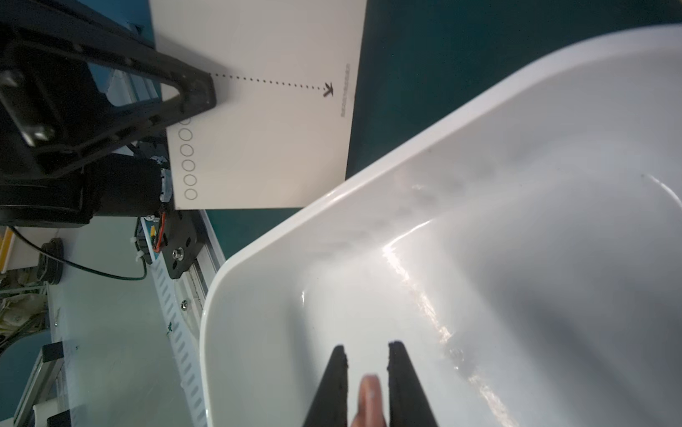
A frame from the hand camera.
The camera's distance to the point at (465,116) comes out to 8.8 cm.
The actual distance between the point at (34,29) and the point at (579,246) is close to 22.2 cm.
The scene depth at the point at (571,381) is 11.5 cm.
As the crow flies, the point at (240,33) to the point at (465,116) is 10.9 cm.
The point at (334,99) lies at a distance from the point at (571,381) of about 17.4 cm.
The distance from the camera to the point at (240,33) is 13.2 cm.
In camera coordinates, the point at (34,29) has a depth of 10.3 cm.
